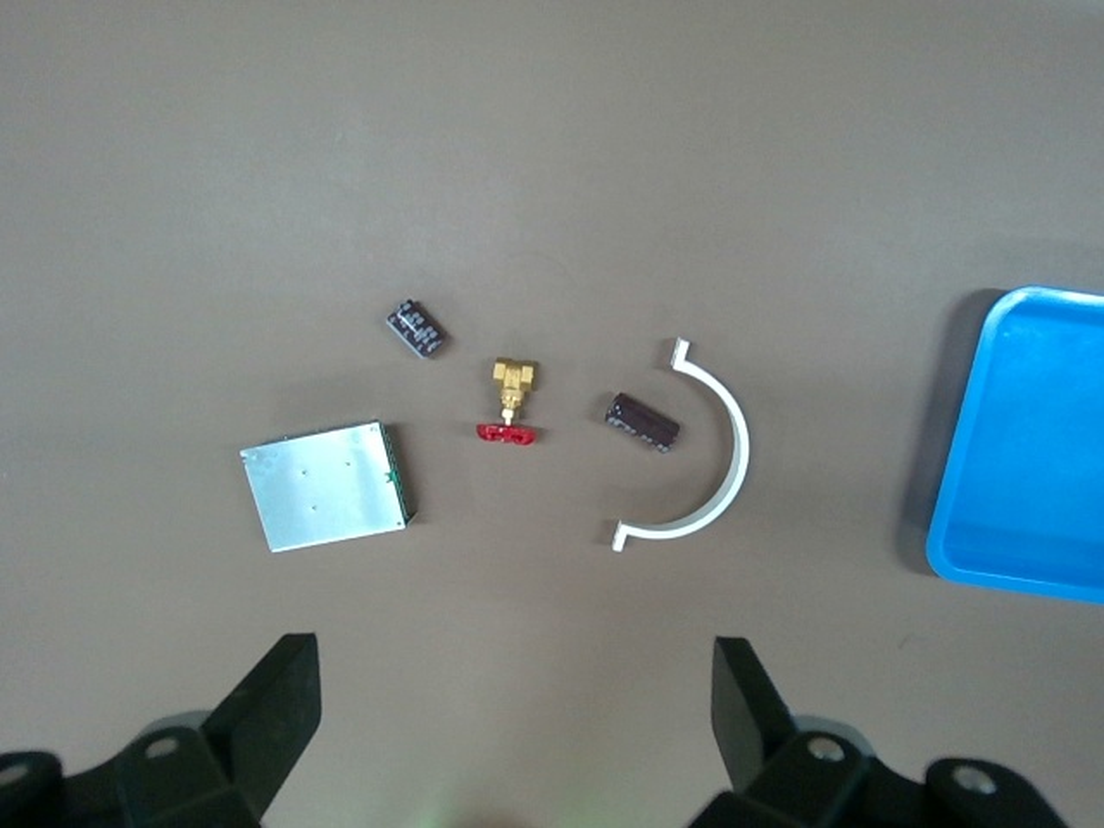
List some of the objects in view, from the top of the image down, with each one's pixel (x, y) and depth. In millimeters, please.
- brass valve: [514, 380], 579 mm
- silver metal box: [307, 490], 594 mm
- blue plastic tray: [1020, 506], 603 mm
- white curved handle: [708, 513], 599 mm

